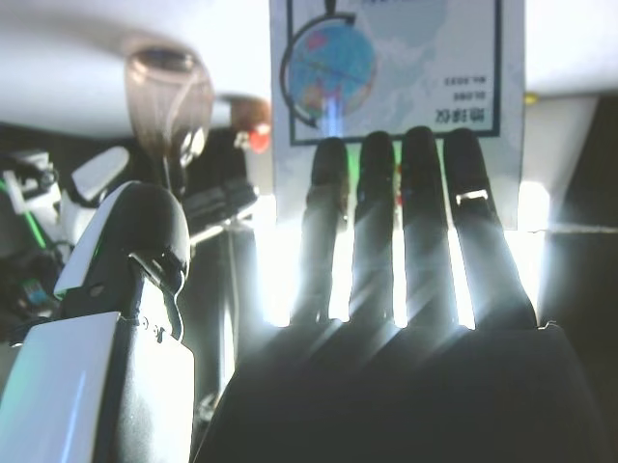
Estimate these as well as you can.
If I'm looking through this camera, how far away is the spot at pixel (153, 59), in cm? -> It's 28.7 cm away.
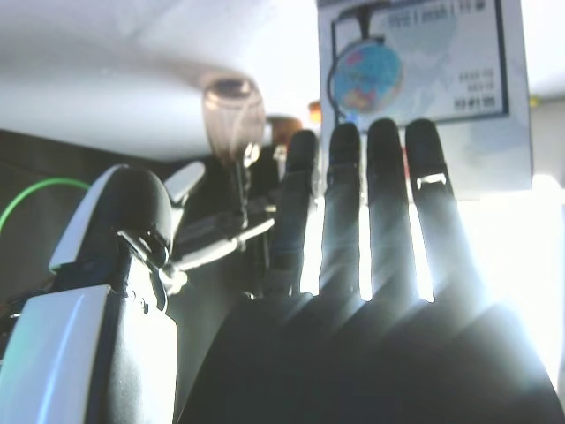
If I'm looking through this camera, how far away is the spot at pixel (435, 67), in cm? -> It's 19.5 cm away.
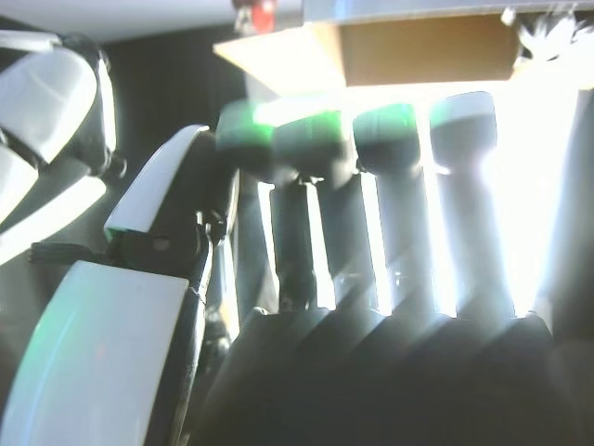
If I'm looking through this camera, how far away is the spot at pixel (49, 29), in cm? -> It's 48.7 cm away.
